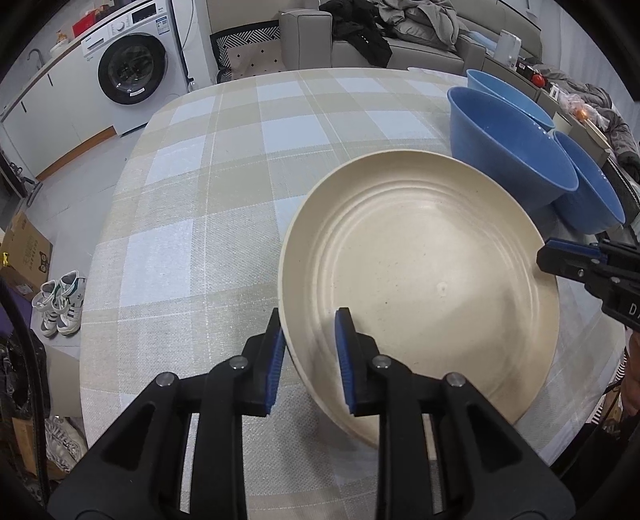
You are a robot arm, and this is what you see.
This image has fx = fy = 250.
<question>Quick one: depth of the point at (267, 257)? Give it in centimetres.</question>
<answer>22.1 centimetres or so.</answer>
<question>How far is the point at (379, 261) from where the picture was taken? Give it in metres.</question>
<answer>The point at (379, 261) sits about 0.173 metres away.</answer>
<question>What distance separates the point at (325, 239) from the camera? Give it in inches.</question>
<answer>About 6.6 inches from the camera.</answer>
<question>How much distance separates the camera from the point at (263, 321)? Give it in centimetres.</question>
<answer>I'd estimate 19.1 centimetres.</answer>
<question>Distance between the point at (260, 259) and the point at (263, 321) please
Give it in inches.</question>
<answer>Roughly 2.3 inches.</answer>
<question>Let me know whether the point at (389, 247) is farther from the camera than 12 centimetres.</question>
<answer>Yes</answer>
